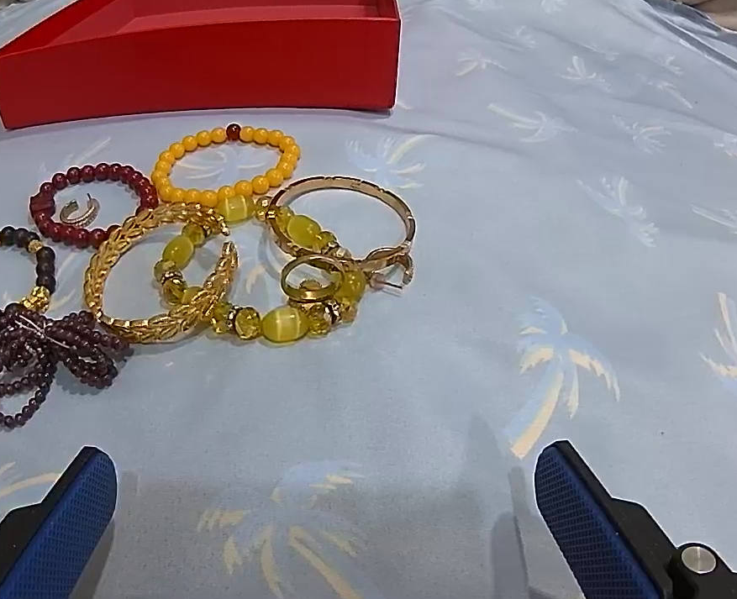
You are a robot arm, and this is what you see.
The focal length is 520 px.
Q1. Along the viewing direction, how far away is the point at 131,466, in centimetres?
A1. 12.5 centimetres, roughly.

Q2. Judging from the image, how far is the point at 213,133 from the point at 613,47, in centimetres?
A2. Best guess: 38.0 centimetres.

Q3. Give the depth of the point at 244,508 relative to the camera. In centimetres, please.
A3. 12.0 centimetres.

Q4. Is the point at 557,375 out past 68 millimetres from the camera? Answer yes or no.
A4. yes

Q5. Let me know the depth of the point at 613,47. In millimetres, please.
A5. Maybe 404 millimetres.

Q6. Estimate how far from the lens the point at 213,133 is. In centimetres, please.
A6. Depth: 23.2 centimetres.

